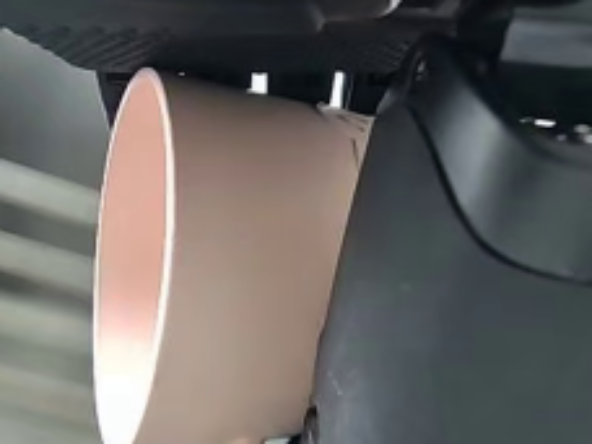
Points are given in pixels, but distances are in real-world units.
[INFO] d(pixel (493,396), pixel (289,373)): 35 mm
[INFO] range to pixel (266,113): 100 mm
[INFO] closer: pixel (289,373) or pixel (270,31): pixel (270,31)
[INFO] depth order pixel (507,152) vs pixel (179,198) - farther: pixel (179,198)
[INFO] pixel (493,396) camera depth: 71 mm
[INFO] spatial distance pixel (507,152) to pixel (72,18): 50 mm
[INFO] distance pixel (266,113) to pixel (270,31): 37 mm
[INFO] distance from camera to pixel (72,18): 59 mm
